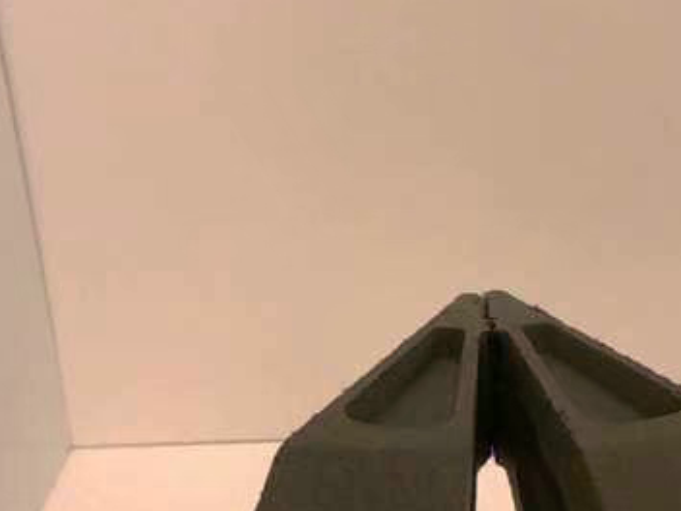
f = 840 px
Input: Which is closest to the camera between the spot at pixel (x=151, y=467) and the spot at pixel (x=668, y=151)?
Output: spot at pixel (x=668, y=151)
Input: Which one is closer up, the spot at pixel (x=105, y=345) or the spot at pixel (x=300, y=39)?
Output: spot at pixel (x=300, y=39)
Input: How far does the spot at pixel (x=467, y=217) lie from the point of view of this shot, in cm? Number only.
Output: 59.5
